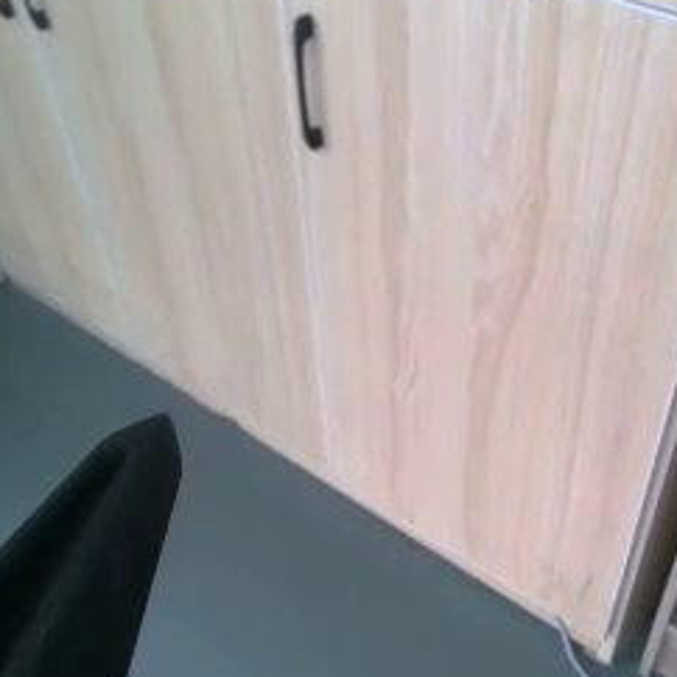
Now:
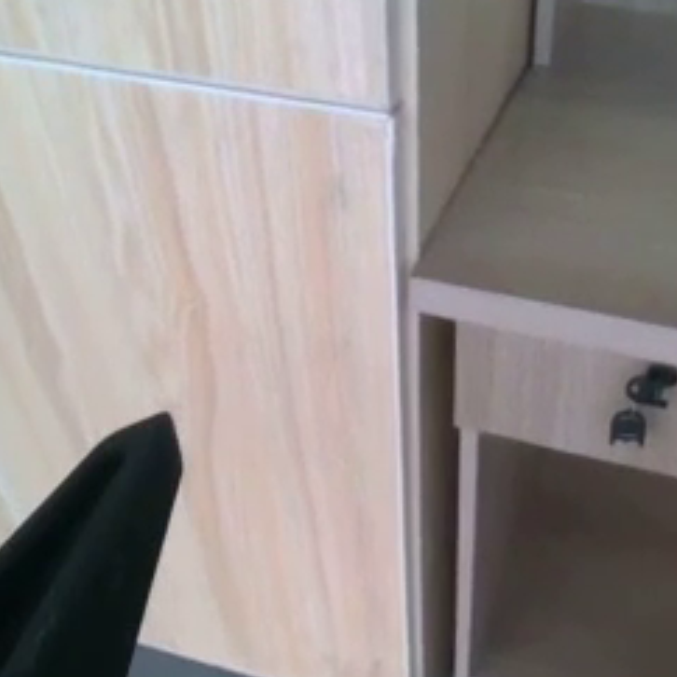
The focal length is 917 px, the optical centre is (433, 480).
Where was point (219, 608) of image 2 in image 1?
[465, 487]
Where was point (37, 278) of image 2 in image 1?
[412, 150]
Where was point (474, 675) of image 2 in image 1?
[674, 620]
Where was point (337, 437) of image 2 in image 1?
[625, 344]
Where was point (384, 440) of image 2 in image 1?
[668, 354]
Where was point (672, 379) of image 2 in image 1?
out of view
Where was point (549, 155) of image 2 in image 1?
out of view
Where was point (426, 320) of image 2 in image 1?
out of view
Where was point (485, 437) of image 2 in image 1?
out of view
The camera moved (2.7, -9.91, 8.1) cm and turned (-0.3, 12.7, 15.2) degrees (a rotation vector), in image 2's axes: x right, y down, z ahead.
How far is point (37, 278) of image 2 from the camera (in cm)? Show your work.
In image 1: (412, 150)
Lens distortion: small
Corrected for the turn = (412, 150) rotated by (0.3, -12.7, -15.2) degrees = (115, 176)
Parallax in y = 176 - 278 = -102 px
Pixels from centre = 176 - 480 = -304 px
Depth = (focal length * move down - pixels from centre * move ahead) / parallax = (917 * (-9.91) - (-304) * 8.1) / (-102) = (-9087.47 - (-2462.4)) / (-102) = -6625.07 / (-102) = 65.0 cm
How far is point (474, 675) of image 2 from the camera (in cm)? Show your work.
In image 1: (674, 620)
Lens distortion: small
Corrected for the turn = (674, 620) rotated by (0.3, -12.7, -15.2) degrees = (494, 571)
Parallax in y = 571 - 675 = -104 px
Pixels from centre = 571 - 480 = 91 px
Depth = (focal length * move down - pixels from centre * move ahead) / parallax = (917 * (-9.91) - 91 * 8.1) / (-104) = (-9087.47 - 737.1) / (-104) = -9824.57 / (-104) = 94.5 cm
